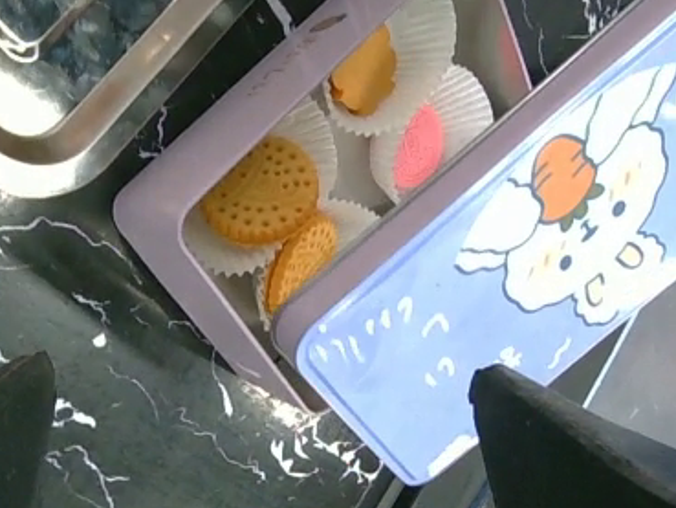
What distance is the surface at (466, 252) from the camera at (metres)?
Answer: 0.206 metres.
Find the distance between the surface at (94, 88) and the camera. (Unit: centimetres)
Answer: Depth: 25.8 centimetres.
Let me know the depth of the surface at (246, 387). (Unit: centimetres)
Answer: The surface at (246, 387) sits about 33.3 centimetres away.
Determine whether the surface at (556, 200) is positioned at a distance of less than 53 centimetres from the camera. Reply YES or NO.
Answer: YES
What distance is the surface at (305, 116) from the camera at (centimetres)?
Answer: The surface at (305, 116) sits about 30.2 centimetres away.
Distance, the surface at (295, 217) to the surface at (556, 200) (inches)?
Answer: About 4.0 inches.
